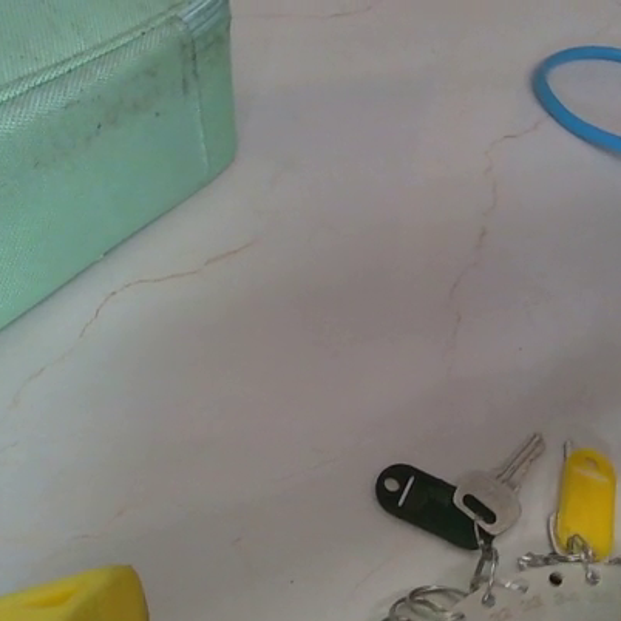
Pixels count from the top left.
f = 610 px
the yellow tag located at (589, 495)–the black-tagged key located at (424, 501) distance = 6.6 cm
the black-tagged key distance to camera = 22.9 cm
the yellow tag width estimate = 2.3 cm
